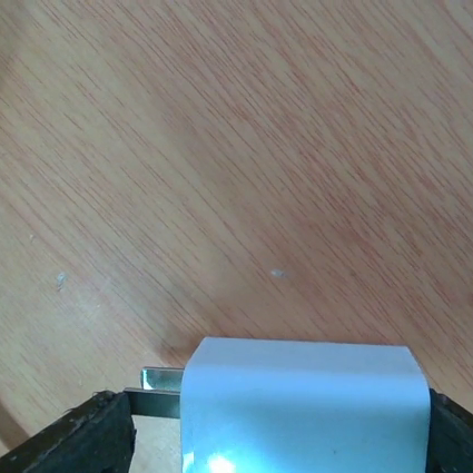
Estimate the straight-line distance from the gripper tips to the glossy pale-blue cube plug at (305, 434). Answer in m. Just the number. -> 0.014
